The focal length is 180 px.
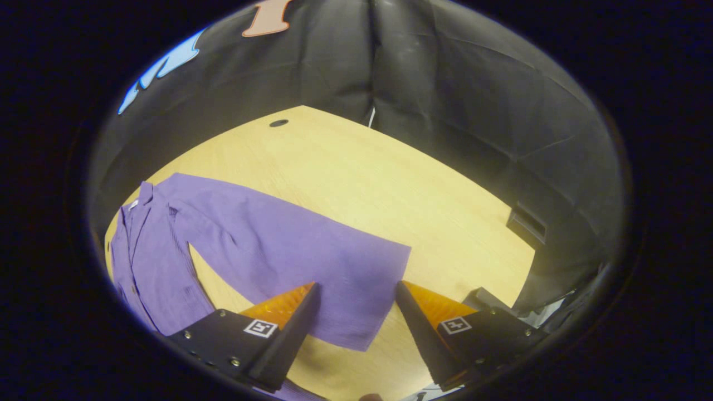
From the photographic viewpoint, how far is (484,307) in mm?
111

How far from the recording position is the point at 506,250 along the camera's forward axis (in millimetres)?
177

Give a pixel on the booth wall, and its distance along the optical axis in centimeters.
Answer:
(445, 83), 34.9 centimeters

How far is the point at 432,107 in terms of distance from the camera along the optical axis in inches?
17.08

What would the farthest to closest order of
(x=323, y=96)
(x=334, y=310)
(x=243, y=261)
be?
(x=323, y=96) > (x=243, y=261) > (x=334, y=310)

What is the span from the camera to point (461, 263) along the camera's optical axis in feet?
0.555

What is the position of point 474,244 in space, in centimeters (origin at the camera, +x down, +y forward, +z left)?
(5.6, 18.5, -14.7)

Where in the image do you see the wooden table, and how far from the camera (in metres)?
[390,184], 0.252 metres

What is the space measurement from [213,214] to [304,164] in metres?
0.171

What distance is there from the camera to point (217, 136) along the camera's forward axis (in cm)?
39.0

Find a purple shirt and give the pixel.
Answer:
(167, 250)

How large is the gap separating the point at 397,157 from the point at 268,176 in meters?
0.219

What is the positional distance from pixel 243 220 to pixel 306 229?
0.282 ft

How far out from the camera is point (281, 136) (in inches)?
13.86

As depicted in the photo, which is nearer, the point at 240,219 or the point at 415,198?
the point at 240,219

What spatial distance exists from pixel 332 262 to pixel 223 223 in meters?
0.155

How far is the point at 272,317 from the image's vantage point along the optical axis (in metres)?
0.077

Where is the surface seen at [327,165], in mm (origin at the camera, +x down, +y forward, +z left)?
(-73, 277, 48)

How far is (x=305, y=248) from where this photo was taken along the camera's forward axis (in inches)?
6.92

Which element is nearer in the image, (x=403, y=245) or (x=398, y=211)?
(x=403, y=245)
